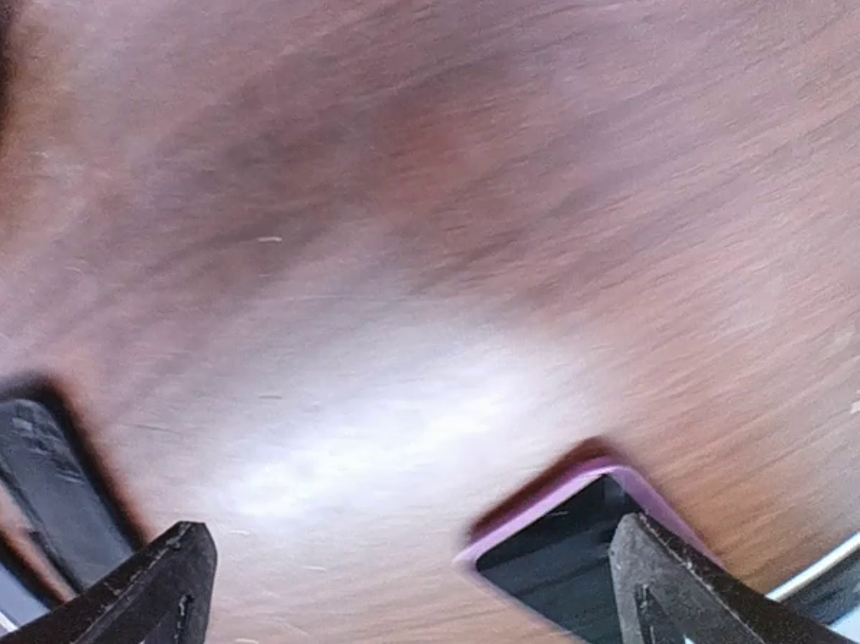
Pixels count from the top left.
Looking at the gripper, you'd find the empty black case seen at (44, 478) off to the left in this shot.
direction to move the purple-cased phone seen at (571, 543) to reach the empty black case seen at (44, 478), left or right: left
